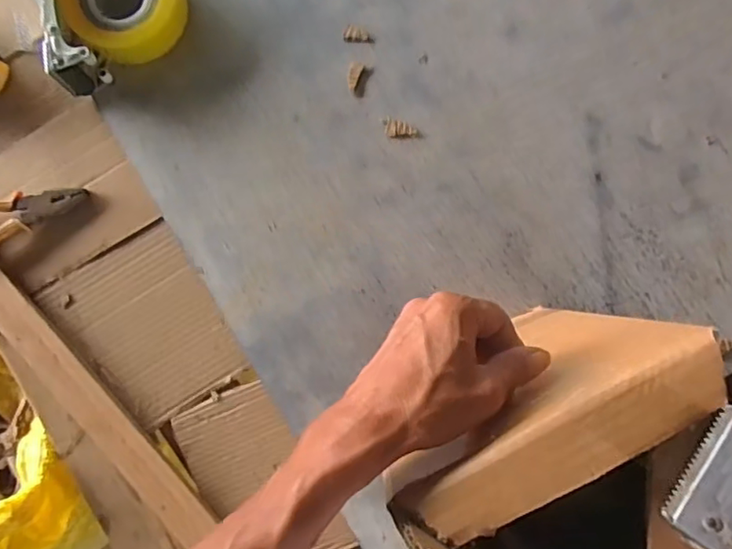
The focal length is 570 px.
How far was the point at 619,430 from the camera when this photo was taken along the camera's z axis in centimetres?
29.2

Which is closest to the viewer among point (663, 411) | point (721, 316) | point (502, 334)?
point (663, 411)

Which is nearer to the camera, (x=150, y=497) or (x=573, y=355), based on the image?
(x=573, y=355)

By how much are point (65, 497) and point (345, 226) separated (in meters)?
0.445

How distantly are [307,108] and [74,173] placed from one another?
0.877ft

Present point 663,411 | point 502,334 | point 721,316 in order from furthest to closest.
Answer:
point 721,316 > point 502,334 > point 663,411

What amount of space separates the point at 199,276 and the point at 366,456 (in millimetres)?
401

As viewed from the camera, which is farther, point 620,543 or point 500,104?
point 500,104

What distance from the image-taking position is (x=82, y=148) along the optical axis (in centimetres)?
63.3

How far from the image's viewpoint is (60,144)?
24.88 inches

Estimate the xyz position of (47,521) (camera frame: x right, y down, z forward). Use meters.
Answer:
(-0.352, 0.272, 0.649)

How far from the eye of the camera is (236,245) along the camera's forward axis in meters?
0.635

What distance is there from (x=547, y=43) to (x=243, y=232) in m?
0.408

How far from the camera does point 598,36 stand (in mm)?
633

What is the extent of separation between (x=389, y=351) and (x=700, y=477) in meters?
0.167

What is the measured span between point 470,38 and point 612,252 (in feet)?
0.958

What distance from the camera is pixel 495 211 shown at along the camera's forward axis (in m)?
0.632

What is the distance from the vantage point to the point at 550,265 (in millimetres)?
630

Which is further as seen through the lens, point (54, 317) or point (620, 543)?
point (54, 317)

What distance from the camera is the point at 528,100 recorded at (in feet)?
2.069

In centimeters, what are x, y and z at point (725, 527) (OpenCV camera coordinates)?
(16.4, 11.5, 25.9)

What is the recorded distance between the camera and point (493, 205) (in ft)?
2.075

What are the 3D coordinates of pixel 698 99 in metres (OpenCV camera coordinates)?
(0.380, -0.200, 0.629)
